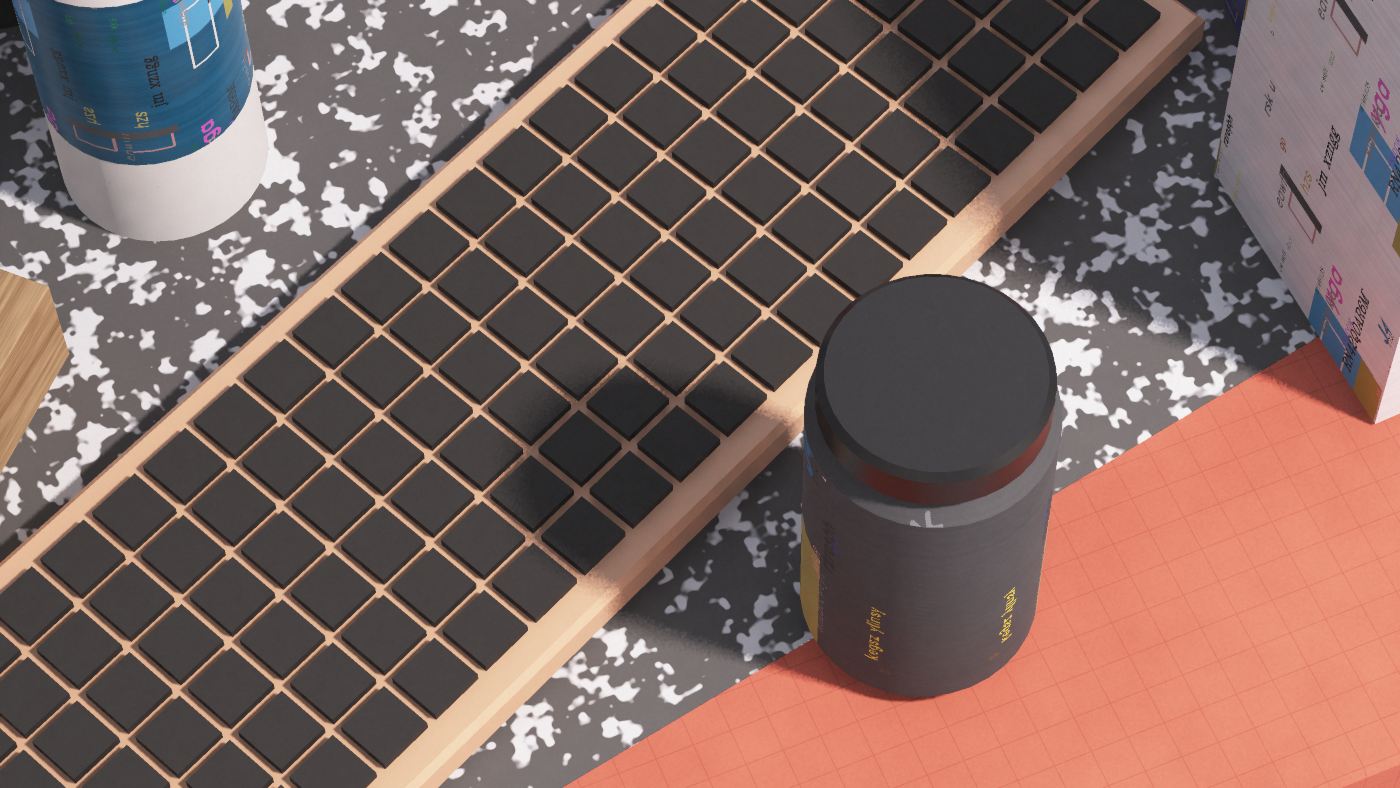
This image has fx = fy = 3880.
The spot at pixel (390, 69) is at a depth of 113.6 cm.
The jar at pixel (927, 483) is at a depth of 93.0 cm.
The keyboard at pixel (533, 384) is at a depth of 106.4 cm.
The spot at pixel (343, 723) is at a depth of 101.7 cm.
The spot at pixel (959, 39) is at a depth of 112.1 cm.
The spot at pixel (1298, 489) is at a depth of 106.5 cm.
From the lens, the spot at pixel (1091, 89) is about 111.3 cm away.
